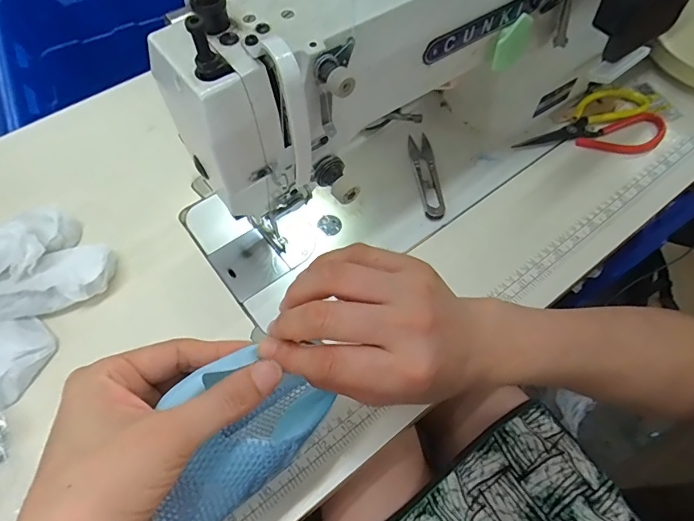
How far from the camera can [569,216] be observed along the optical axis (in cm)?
51.1

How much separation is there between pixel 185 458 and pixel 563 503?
1.438 feet

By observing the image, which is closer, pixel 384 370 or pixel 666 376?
pixel 384 370

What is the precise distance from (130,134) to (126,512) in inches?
17.29

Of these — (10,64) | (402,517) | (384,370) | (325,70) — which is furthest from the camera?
(10,64)

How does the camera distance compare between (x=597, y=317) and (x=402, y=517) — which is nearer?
(x=597, y=317)

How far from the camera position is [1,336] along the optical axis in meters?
0.378

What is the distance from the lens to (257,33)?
256 millimetres

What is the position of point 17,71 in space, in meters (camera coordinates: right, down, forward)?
(-0.596, -0.342, 0.809)

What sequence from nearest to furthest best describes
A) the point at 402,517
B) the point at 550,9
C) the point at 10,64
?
the point at 550,9
the point at 402,517
the point at 10,64

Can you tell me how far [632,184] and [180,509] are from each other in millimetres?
502

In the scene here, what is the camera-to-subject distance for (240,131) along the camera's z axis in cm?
26.1

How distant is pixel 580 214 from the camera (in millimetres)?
508

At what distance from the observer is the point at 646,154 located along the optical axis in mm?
483

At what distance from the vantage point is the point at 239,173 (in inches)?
11.34

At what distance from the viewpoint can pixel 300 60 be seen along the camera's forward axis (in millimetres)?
253

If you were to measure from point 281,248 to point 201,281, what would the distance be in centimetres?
8.3

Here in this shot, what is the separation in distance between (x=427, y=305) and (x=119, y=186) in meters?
0.401

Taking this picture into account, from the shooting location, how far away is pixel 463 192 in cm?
48.4

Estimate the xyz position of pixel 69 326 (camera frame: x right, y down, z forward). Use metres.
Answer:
(-0.251, 0.060, 0.404)

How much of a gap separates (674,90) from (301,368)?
21.58 inches

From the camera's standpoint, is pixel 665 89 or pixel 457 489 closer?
pixel 457 489

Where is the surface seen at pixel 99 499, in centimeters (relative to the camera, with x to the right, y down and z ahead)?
(-9.5, 9.2, 17.2)
